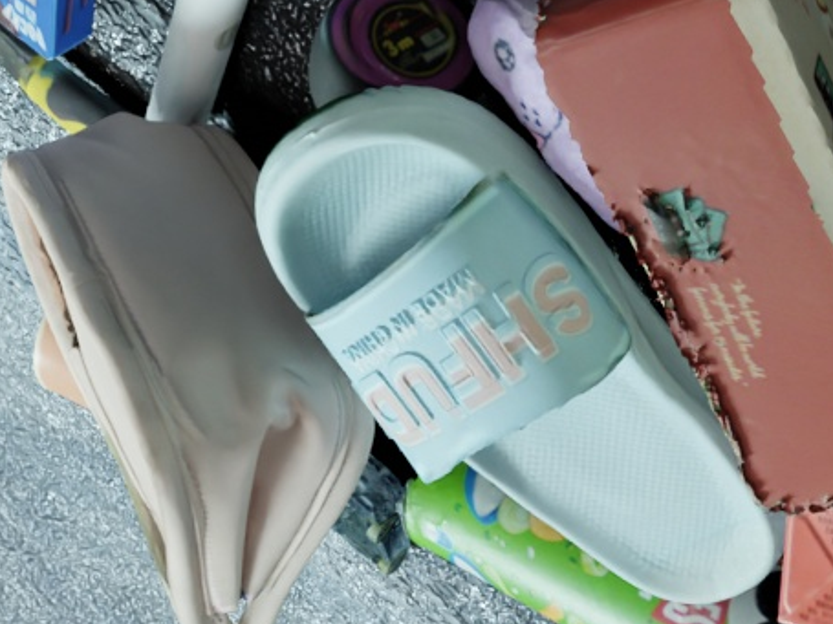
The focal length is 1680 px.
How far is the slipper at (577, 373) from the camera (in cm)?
57.8
